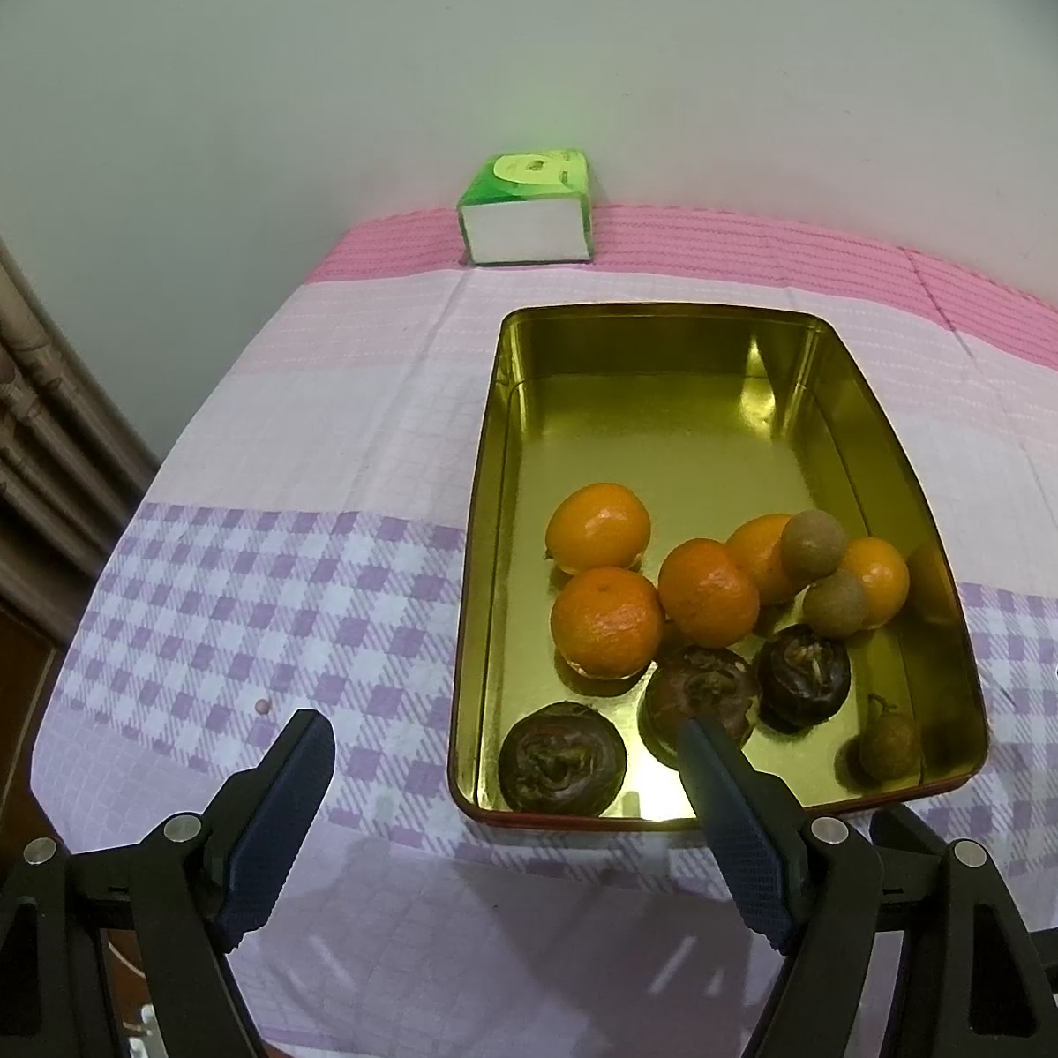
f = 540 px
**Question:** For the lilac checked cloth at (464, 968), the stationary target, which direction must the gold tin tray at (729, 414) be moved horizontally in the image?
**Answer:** left

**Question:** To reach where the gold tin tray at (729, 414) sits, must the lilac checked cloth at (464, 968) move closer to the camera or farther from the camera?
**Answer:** farther

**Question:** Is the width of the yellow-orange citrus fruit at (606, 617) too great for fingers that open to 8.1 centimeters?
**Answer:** nope

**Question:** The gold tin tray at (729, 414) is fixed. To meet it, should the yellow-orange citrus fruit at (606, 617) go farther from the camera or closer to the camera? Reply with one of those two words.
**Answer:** farther

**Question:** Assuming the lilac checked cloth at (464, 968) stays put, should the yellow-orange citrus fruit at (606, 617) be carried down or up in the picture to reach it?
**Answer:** down

